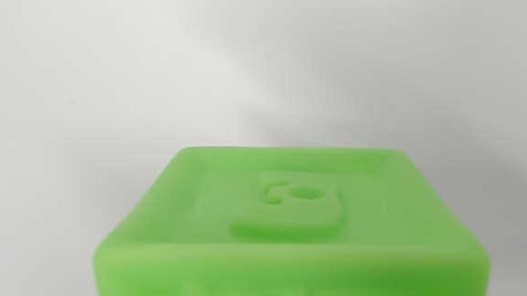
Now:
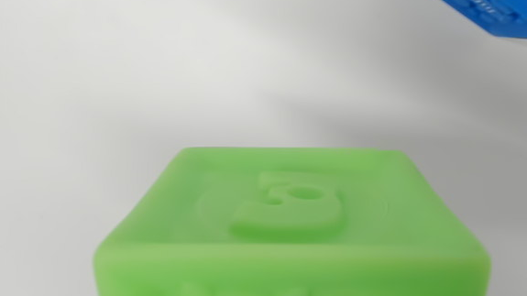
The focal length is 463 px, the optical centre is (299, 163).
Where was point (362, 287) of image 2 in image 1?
moved
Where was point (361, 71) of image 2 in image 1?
[493, 14]
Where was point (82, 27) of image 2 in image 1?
out of view
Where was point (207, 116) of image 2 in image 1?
[303, 27]
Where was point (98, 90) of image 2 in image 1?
out of view
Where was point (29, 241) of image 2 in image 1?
[54, 129]
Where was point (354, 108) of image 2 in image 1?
[472, 56]
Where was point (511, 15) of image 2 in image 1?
out of view
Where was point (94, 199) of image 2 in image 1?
[145, 96]
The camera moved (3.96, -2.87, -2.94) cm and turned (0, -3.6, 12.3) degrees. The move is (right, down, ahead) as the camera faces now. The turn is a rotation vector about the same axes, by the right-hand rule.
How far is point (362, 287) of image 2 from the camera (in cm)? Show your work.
Match in image 1: it moved, so can't triangulate
Estimated depth ≈ 7.2 cm
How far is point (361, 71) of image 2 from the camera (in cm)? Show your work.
Match in image 1: (493, 14)
Lens distortion: small
Without the rotation = (493, 14) rotated by (0, 3.6, -12.3) degrees = (490, -32)
Disparity in x = 490 − 361 = 129 px
Pixels from centre = 490 − 299 = 191 px
Depth = (focal length × move right − pixels from centre × move ahead) ÷ disparity = (463 × 3.96 − 191 × (-2.94)) ÷ 129 = (1833.48 − (-561.54)) ÷ 129 = 2395.02 ÷ 129 = 18.6 cm
